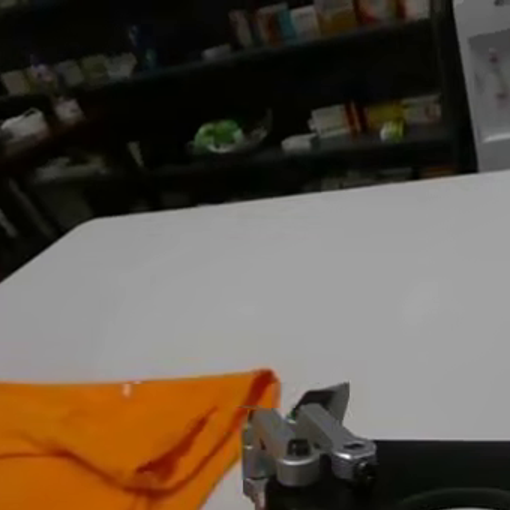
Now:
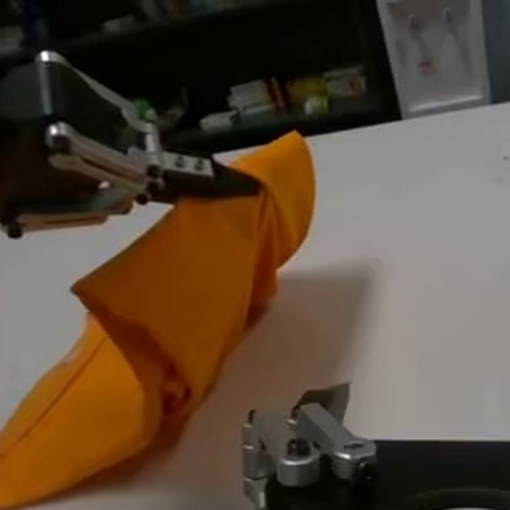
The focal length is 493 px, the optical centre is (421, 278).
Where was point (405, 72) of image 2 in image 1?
[482, 104]
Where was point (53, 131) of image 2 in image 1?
moved
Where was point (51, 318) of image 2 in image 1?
[145, 356]
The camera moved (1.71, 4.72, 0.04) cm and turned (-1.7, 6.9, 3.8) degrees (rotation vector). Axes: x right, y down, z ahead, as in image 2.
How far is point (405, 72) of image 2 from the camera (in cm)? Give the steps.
Match in image 1: (482, 104)
Lens distortion: small
Corrected for the turn = (482, 104) rotated by (1.7, -6.9, -3.8) degrees = (411, 87)
Disparity in y = 87 - 72 = 15 px
Pixels from centre = 87 - 278 = -191 px
Depth = (focal length * move down - pixels from centre * move ahead) / disparity = (493 * 4.72 - (-191) * 0.04) / 15 = (2326.96 - (-7.64)) / 15 = 2334.6 / 15 = 155.6 cm
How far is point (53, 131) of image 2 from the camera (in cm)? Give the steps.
Match in image 1: it moved, so can't triangulate
Depth by eye: about 18.7 cm
